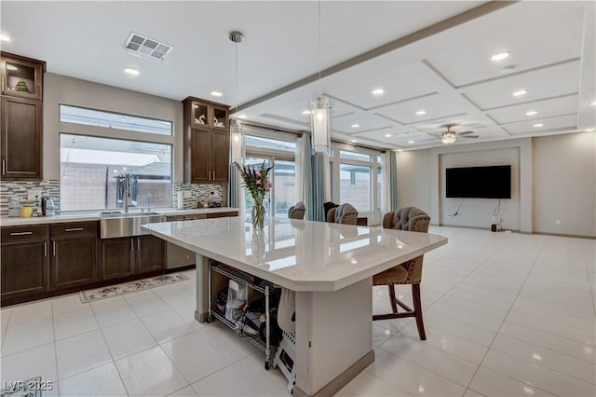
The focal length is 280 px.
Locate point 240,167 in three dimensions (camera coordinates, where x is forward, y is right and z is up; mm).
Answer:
(2646, -534, 291)

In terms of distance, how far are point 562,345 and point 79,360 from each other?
11.9 feet

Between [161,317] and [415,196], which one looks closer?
[161,317]

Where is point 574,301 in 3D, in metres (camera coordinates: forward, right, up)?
(3.07, 2.99, -1.11)

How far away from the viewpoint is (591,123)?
237 inches

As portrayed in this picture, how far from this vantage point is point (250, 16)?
2.45m

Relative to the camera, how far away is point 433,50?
2.85m

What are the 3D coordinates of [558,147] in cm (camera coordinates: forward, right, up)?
(743, 681, 133)

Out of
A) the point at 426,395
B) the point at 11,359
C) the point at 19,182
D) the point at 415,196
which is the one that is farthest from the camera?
the point at 415,196

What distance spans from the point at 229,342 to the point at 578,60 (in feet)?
15.5

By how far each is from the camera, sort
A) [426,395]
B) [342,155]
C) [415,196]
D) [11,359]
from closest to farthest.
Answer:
[426,395] < [11,359] < [342,155] < [415,196]

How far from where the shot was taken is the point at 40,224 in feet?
10.2

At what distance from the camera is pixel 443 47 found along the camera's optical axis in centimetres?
277

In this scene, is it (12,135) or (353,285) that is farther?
(12,135)

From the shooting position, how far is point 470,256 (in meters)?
5.14

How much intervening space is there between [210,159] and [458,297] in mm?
4065

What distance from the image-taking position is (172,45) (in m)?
2.90

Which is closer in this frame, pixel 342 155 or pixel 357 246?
pixel 357 246

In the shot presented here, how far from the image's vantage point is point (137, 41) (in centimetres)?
282

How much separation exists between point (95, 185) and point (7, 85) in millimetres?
1449

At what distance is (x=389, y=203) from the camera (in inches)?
398

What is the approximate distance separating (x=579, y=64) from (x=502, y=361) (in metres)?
3.54

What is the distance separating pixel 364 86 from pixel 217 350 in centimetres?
372
